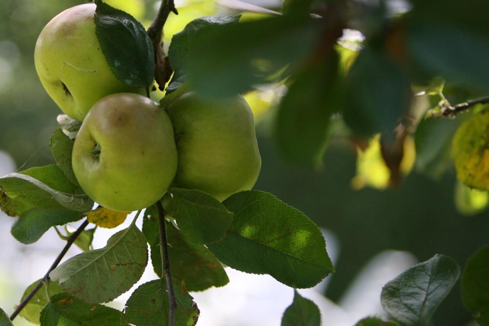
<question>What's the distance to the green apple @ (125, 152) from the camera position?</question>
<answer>It's roughly 54.4 centimetres from the lens.</answer>
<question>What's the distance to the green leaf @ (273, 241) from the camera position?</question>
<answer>It's roughly 55.8 centimetres from the lens.</answer>
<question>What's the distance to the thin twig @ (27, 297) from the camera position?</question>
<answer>It's roughly 62.7 centimetres from the lens.</answer>
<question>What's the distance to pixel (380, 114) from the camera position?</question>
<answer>It's roughly 38.1 centimetres from the lens.</answer>
